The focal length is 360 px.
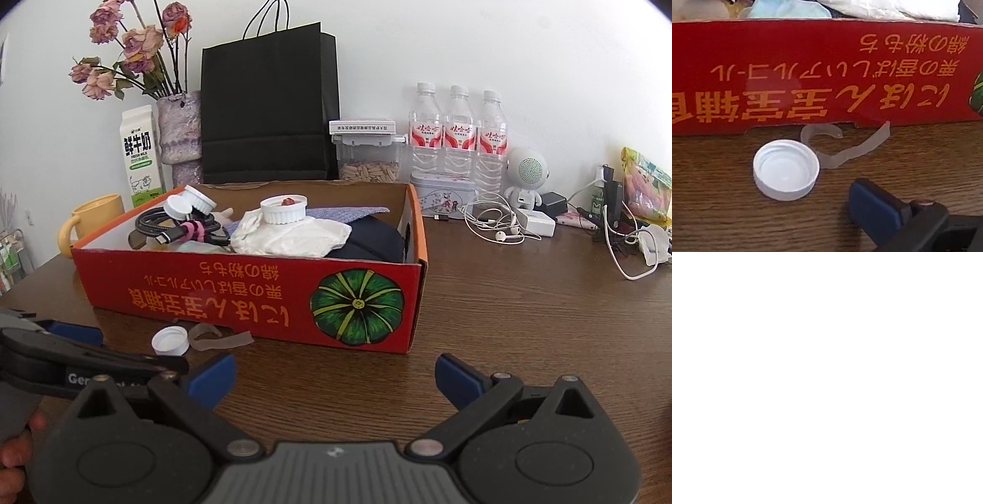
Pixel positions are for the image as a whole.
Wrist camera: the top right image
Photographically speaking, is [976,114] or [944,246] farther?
[976,114]

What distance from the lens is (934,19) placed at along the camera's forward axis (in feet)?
0.628

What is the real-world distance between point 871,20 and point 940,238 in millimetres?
90

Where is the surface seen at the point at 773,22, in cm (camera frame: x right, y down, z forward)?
(-2.0, -4.0, 13.4)

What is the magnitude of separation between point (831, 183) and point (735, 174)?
4.6cm

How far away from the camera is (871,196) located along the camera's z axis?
133mm

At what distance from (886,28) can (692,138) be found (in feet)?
0.356

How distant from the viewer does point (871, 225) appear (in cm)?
13.1

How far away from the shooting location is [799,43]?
144 millimetres

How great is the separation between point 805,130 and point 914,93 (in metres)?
0.060

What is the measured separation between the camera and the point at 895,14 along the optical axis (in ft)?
0.595

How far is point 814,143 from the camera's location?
0.610 ft

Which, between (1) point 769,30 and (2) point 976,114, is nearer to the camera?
(1) point 769,30

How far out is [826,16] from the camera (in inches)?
6.64

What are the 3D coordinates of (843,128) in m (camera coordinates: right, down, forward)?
(0.009, 0.002, 0.196)

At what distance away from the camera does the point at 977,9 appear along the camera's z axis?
265mm

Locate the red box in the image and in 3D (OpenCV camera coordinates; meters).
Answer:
(748, 80), at (-0.034, -0.020, 0.153)

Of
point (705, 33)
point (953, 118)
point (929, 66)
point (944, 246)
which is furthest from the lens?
point (953, 118)
